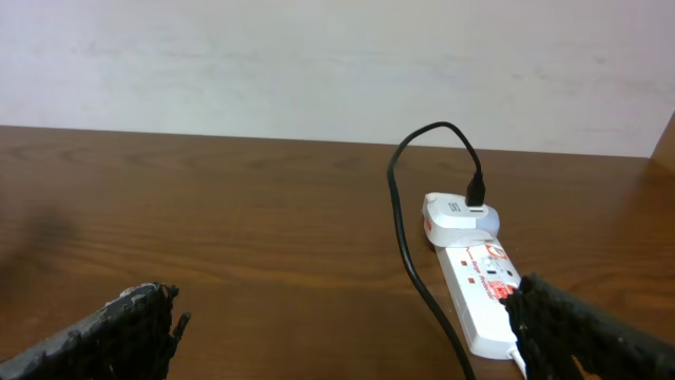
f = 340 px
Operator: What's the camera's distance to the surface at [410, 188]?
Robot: 19.2 inches from the camera.
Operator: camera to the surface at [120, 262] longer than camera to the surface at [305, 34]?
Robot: no
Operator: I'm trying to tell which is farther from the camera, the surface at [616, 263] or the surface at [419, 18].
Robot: Farther: the surface at [419, 18]
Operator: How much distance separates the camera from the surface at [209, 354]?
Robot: Depth: 10.3 inches.
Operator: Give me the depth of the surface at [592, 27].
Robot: I'd estimate 20.4 inches.
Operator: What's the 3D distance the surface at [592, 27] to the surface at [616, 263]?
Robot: 14.5 inches
